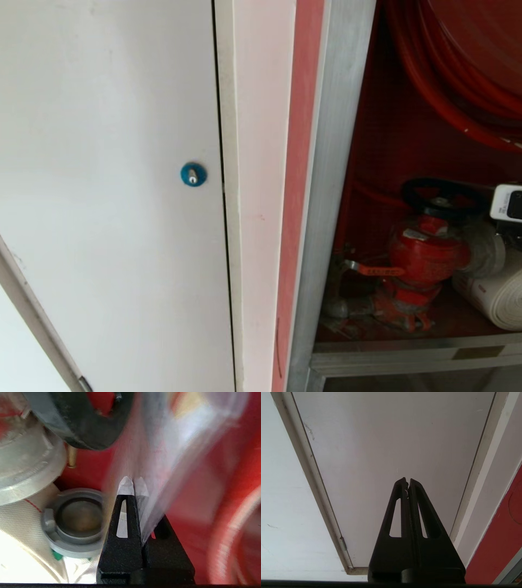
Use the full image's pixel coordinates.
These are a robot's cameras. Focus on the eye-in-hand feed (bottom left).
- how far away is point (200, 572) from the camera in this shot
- That's 0.352 metres.
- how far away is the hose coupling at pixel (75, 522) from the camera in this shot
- That's 0.228 metres.
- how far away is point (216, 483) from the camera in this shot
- That's 0.214 metres.
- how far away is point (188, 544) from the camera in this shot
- That's 0.301 metres.
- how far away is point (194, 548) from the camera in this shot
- That's 0.308 metres.
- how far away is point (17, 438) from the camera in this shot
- That's 0.127 metres.
